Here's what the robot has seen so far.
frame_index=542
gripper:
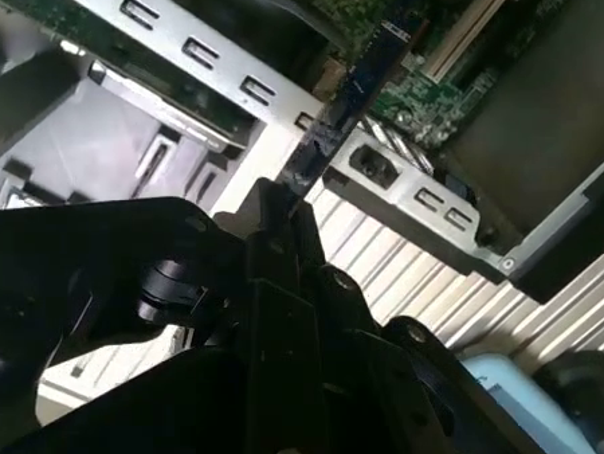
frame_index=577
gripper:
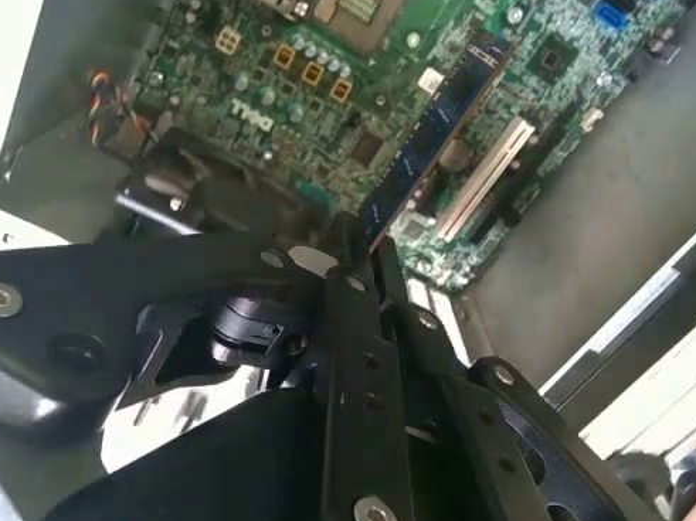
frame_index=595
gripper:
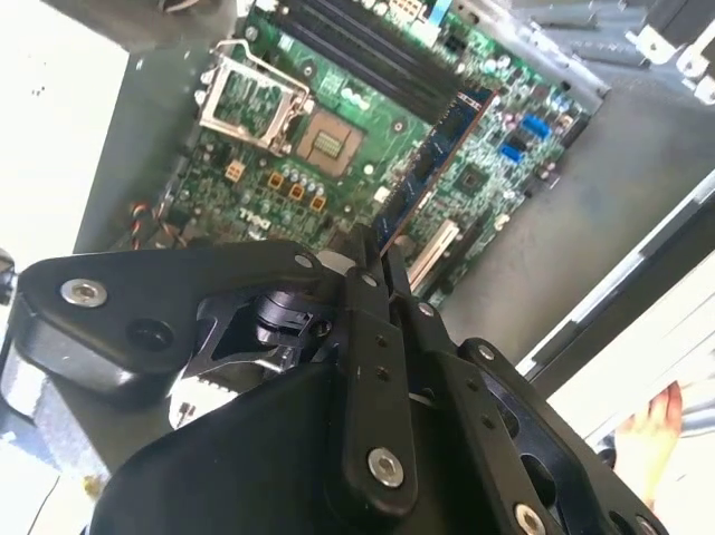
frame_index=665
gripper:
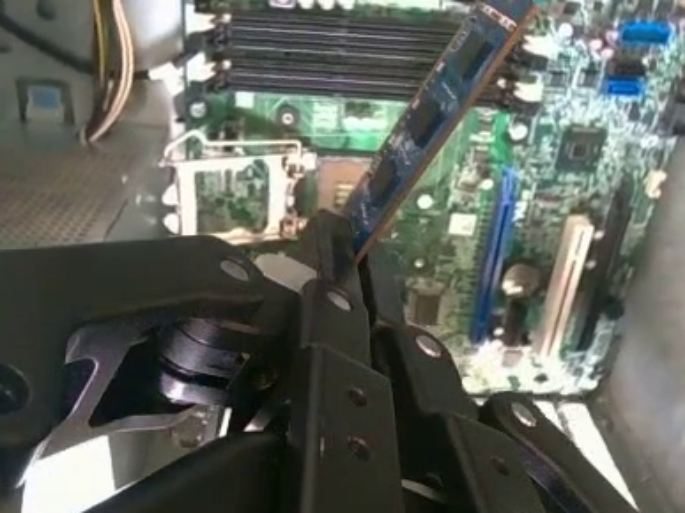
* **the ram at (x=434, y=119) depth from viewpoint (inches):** 6
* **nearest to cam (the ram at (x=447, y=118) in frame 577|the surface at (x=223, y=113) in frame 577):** ram at (x=447, y=118) in frame 577
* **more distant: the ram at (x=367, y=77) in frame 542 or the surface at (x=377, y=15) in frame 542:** surface at (x=377, y=15) in frame 542
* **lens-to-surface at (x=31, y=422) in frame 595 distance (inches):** 3
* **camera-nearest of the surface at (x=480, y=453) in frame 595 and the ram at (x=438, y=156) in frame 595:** surface at (x=480, y=453) in frame 595
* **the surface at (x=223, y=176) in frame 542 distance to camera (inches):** 14
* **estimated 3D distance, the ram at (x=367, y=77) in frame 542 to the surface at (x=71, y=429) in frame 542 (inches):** 4
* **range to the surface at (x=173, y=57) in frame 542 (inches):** 7
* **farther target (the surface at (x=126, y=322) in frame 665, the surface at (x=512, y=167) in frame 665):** surface at (x=512, y=167) in frame 665
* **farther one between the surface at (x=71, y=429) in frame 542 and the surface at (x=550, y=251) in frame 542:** surface at (x=550, y=251) in frame 542
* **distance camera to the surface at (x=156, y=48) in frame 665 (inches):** 13
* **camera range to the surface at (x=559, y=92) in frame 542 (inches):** 11
